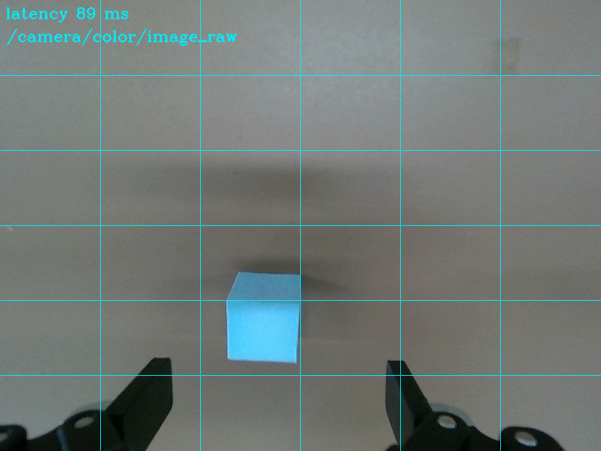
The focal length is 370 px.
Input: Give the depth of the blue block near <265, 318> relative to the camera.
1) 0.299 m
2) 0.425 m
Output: 1
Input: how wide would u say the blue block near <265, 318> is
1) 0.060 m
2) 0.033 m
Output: 1
